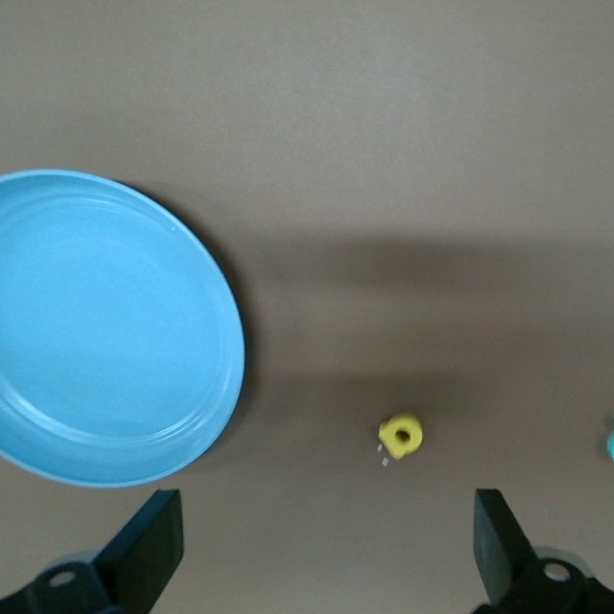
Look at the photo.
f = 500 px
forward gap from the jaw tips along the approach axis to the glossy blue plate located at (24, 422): 154 mm
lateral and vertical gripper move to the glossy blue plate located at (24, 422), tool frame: left 209 mm; down 23 mm
